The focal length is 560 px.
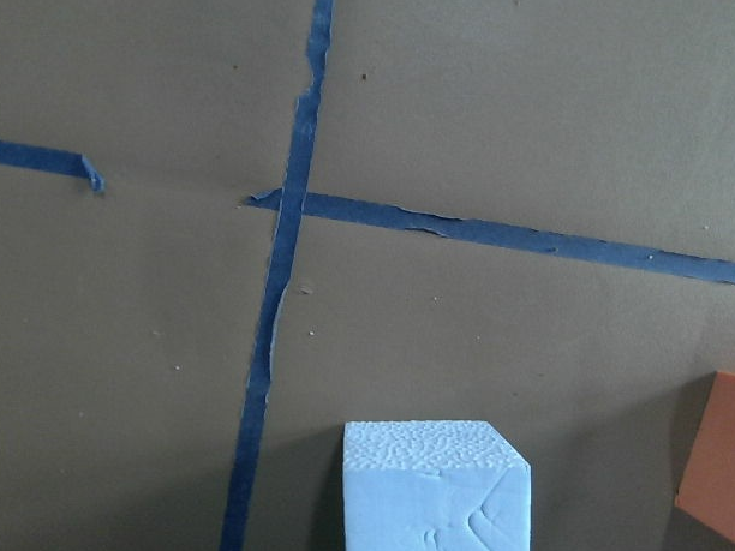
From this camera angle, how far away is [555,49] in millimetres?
237

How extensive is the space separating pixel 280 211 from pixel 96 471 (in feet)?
0.431

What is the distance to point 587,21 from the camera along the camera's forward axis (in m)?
0.238

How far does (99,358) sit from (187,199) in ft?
0.247

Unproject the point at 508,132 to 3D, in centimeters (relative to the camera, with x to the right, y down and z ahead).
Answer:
(6.0, -6.1, 23.6)

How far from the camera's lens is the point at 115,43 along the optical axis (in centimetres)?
23.2

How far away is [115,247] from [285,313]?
7.5cm

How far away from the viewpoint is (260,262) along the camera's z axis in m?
0.232

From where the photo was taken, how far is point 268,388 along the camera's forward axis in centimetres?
23.1

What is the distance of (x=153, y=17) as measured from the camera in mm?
233

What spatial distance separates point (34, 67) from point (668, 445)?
1.019ft

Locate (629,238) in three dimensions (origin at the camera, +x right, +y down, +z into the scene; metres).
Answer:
(0.112, -0.016, 0.237)

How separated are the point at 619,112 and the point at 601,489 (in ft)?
0.527

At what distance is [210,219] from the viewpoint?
23.2cm

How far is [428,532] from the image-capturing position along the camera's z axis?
174 mm

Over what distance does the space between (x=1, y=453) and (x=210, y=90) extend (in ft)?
0.568

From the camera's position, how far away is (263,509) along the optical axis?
0.756 feet

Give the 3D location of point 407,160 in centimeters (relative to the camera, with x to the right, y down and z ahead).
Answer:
(1.7, -4.9, 23.5)
